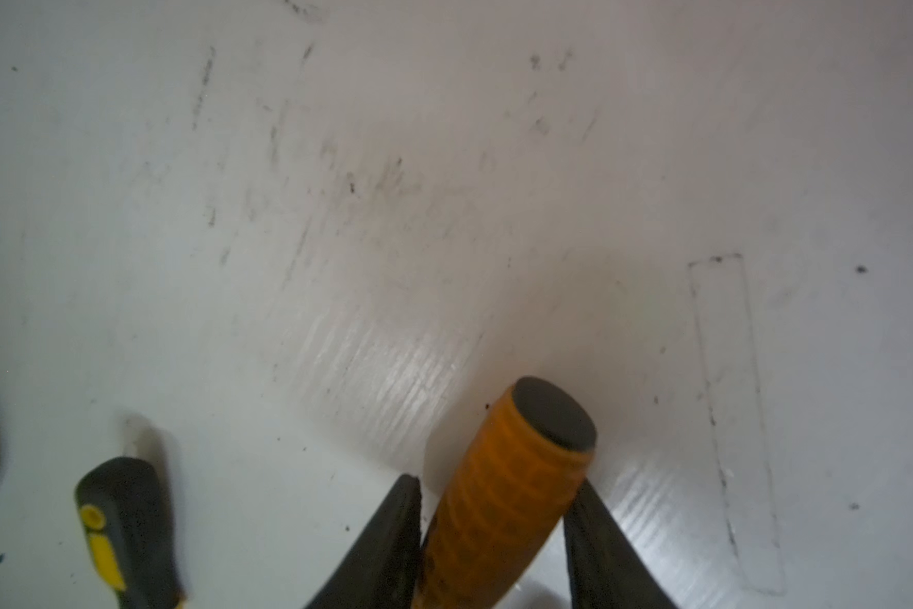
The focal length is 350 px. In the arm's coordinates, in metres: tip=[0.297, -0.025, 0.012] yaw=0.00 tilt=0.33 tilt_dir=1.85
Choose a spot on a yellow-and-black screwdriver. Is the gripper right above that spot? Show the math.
Yellow-and-black screwdriver: at (106, 525)
Where the gripper would land: (491, 498)
Offset right in the picture: about -0.114 m
Offset up in the picture: about -0.012 m
Picture right, in the arm's axes = (cos(yaw), sin(yaw)) = (cos(0.00), sin(0.00)) = (1.000, 0.000)
Picture up, in the arm's axes = (-sin(yaw), cos(yaw)) = (0.000, 1.000)
Move = offset right * picture right + offset up * picture up = -0.114 * (1.000, 0.000) + (-0.012) * (0.000, 1.000) = (-0.114, -0.012) m
Target = tip + move = (0.297, -0.025) + (-0.114, -0.012) = (0.183, -0.037) m
Distance to move = sqrt((-0.114)^2 + (-0.012)^2) = 0.115 m
Lined up (within 0.02 m)? 0.115 >= 0.02, so no
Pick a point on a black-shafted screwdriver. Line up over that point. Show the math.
Black-shafted screwdriver: at (547, 419)
Where the gripper would land: (491, 498)
Offset right in the picture: about 0.014 m
Offset up in the picture: about 0.029 m
Picture right, in the arm's axes = (cos(yaw), sin(yaw)) = (cos(0.00), sin(0.00)) = (1.000, 0.000)
Picture up, in the arm's axes = (-sin(yaw), cos(yaw)) = (0.000, 1.000)
Move = offset right * picture right + offset up * picture up = 0.014 * (1.000, 0.000) + 0.029 * (0.000, 1.000) = (0.014, 0.029) m
Target = tip + move = (0.297, -0.025) + (0.014, 0.029) = (0.311, 0.004) m
Distance to move = sqrt(0.014^2 + 0.029^2) = 0.032 m
Lined up already (within 0.02 m)? 0.032 >= 0.02, so no
